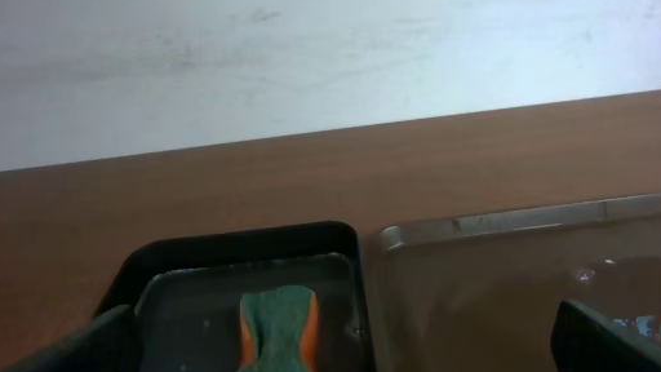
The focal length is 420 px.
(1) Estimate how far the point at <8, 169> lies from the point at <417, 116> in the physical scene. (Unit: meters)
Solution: 0.619
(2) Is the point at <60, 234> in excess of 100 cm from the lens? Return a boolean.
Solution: false
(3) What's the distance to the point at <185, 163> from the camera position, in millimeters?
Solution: 595
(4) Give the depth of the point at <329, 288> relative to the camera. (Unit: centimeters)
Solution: 33.3
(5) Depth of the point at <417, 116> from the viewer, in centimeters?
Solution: 63.3
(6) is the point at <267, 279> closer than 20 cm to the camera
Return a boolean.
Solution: false
